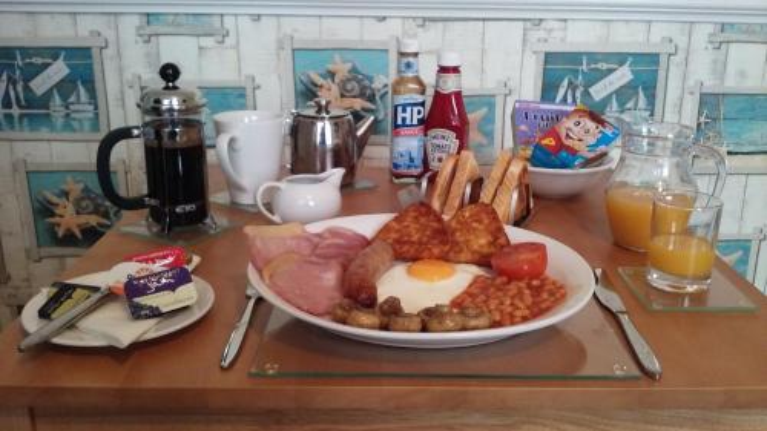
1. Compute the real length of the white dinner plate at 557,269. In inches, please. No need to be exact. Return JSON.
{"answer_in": 11}
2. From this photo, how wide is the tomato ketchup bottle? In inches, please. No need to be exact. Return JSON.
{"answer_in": 2}
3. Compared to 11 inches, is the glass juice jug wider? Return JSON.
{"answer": false}
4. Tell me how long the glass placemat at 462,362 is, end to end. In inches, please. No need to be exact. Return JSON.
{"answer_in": 12}
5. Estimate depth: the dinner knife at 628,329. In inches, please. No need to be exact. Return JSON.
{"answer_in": 37}
